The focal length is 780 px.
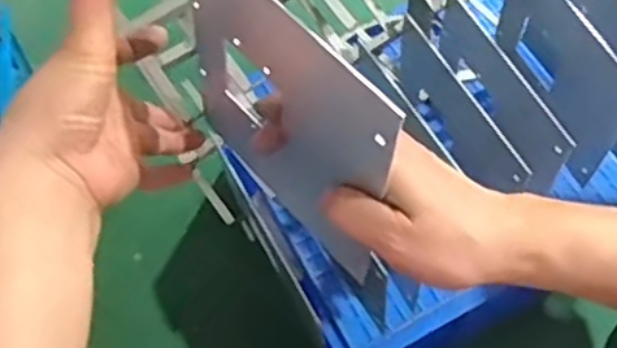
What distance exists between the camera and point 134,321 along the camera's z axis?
0.963 meters

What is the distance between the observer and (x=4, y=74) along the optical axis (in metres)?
0.919

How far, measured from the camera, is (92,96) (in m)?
0.366

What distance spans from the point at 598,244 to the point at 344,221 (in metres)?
0.125

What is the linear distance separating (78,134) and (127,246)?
0.657 m

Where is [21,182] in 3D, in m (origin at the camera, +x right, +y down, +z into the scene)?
(-0.125, 0.004, 0.350)

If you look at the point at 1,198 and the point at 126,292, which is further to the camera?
the point at 126,292

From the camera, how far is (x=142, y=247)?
1.011 m

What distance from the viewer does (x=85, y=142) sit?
1.208 feet

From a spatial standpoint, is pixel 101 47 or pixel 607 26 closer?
pixel 101 47

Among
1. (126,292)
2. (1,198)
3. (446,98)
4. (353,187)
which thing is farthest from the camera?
(126,292)

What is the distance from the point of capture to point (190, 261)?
3.396ft

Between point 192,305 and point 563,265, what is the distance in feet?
2.316

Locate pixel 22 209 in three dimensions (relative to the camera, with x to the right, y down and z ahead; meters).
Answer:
(-0.124, 0.015, 0.349)

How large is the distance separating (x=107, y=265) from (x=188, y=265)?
10.7 cm

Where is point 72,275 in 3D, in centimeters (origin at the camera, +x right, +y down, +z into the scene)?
(-10.5, 4.5, 35.6)

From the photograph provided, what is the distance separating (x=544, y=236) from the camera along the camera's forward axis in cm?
38.3

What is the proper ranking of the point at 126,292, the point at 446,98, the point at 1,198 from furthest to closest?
1. the point at 126,292
2. the point at 446,98
3. the point at 1,198

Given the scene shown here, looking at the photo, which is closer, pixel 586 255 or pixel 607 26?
pixel 586 255

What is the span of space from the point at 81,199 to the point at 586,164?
1.622 feet

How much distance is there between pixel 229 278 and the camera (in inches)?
41.34

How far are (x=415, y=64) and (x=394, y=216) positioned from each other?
271 mm

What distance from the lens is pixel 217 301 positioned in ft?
3.385
